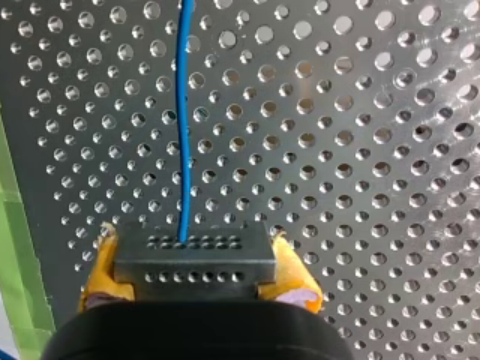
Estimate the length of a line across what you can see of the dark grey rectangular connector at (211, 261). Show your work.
Actual span ≈ 4.0 cm
Edge pixels: (114, 263), (275, 261)
Span in the image = sqrt((275 - 114)^2 + (263 - 261)^2) = 161 px
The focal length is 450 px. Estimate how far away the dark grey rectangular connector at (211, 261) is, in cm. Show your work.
Distance = focal length * actual span / span in the image = 450 * 4.0 / 161 = 11.2 cm
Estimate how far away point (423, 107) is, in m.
0.241
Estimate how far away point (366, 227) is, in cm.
27.8
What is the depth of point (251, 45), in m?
0.247
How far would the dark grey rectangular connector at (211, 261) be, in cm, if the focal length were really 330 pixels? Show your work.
Distance = focal length * actual span / span in the image = 330 * 4.0 / 161 = 8.2 cm
